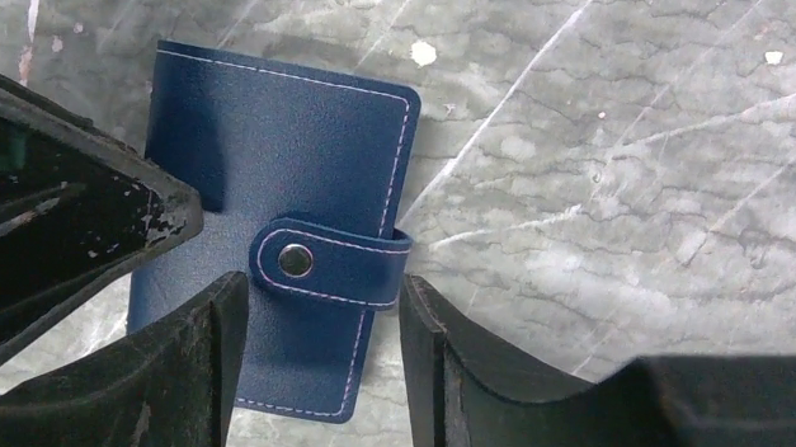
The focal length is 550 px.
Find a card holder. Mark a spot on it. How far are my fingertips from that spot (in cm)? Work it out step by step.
Where the fingertips would meet: at (322, 290), depth ~ 14.9 cm
Card holder: at (283, 135), depth ~ 15.1 cm
Forward = object depth - fingertip depth = 15.1 - 14.9 = 0.2 cm
Right of the fingertips ~ -1.1 cm
Down from the fingertips ~ -4.2 cm
Total distance = sqrt(forward**2 + right**2 + down**2) = sqrt(0.2**2 + (-1.1)**2 + (-4.2)**2) = 4.3 cm
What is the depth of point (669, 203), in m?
0.164
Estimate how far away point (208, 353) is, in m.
0.113
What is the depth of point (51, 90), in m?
0.172
